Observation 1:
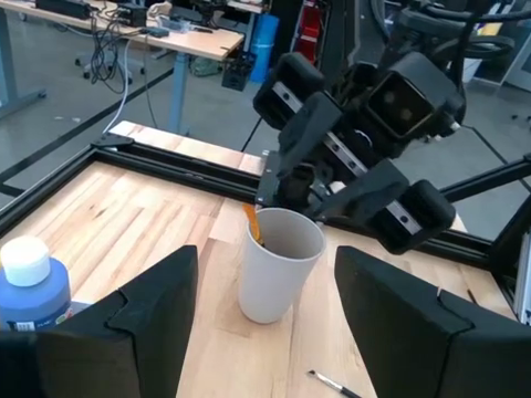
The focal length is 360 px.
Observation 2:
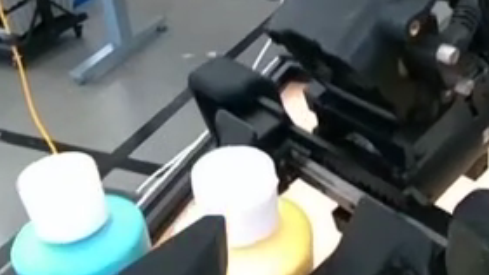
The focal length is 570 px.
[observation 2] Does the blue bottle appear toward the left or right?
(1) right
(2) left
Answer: (2)
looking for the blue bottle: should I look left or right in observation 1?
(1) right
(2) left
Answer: (2)
